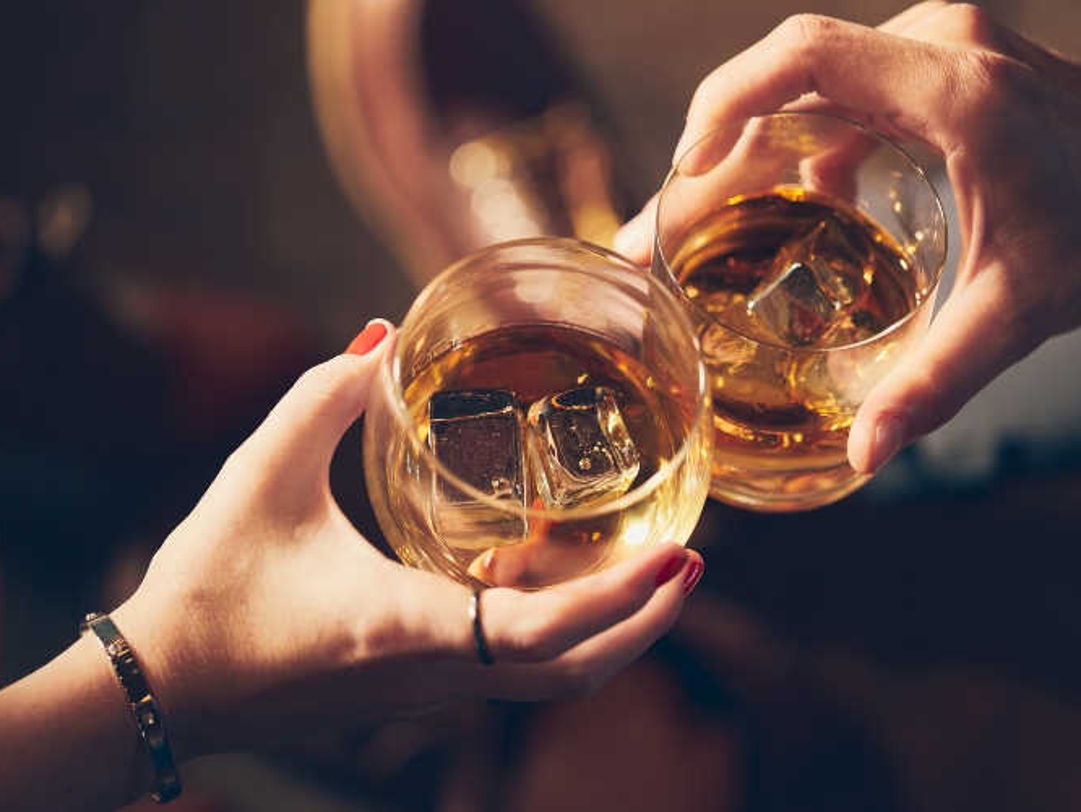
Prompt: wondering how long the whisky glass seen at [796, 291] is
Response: Maybe 10.6cm.

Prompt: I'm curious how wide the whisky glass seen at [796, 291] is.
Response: 7.5cm, roughly.

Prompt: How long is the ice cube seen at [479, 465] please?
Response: It measures roughly 3.7cm.

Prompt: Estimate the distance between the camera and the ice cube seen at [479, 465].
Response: Somewhere near 31.0cm.

